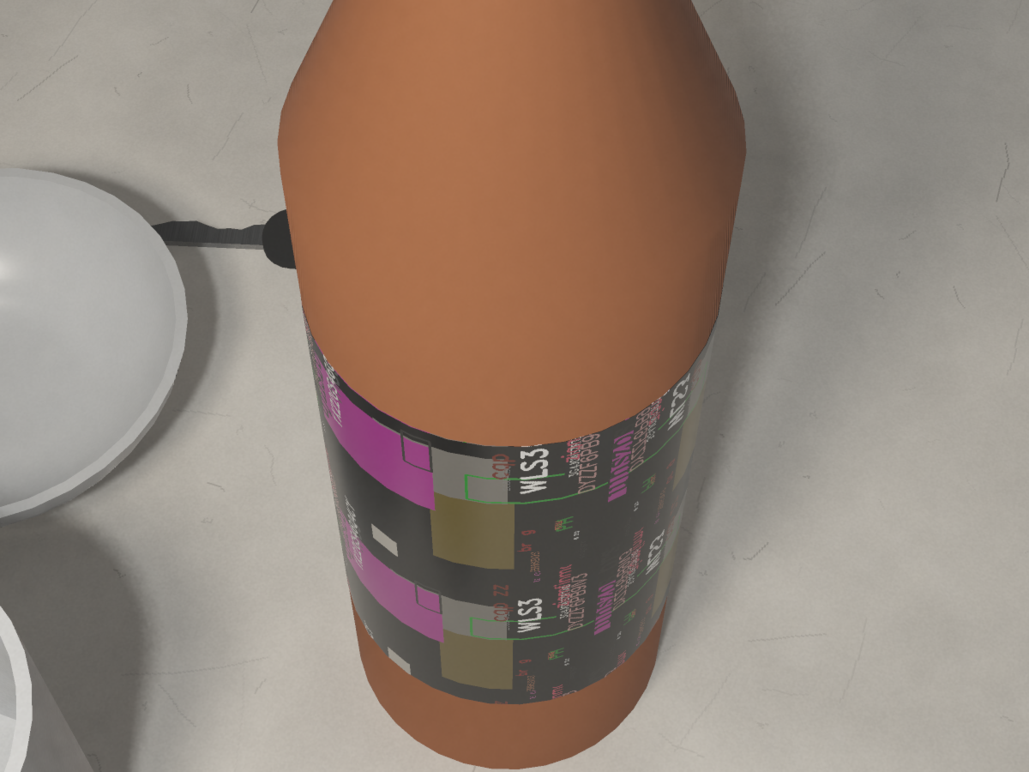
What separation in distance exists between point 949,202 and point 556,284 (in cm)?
28.6

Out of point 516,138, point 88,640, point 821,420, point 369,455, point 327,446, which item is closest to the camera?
point 516,138

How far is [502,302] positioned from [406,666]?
0.147 metres

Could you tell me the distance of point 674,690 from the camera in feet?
1.403

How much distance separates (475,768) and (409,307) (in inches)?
7.30

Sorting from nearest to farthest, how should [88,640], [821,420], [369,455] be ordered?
[369,455]
[88,640]
[821,420]

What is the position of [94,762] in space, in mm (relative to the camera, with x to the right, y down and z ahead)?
(-101, 90, 417)

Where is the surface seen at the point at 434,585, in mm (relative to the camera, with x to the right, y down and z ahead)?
(-16, 39, 341)

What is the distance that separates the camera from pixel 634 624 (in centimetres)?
37.4

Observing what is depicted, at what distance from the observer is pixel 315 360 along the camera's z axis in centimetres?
31.1

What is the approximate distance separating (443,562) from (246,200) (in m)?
0.212

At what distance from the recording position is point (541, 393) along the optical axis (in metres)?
0.278

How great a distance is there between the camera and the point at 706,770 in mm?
416

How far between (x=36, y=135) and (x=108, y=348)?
3.48 inches

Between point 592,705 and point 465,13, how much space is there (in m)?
0.206

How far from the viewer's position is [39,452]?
0.459 metres

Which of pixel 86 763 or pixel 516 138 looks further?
pixel 86 763

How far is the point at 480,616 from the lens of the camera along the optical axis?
0.346m

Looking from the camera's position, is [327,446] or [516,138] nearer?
[516,138]

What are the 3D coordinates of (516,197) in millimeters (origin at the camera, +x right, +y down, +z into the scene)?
(0, -27, 249)

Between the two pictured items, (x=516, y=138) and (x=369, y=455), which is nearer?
(x=516, y=138)

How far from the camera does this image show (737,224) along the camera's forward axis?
0.508m

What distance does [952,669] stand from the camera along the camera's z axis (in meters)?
0.431
